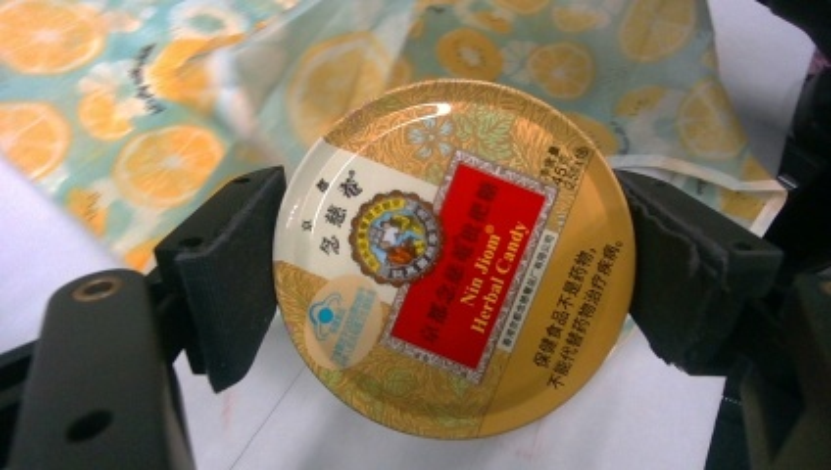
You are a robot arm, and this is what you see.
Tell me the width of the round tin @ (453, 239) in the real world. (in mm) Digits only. 65
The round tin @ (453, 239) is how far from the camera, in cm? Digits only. 7.6
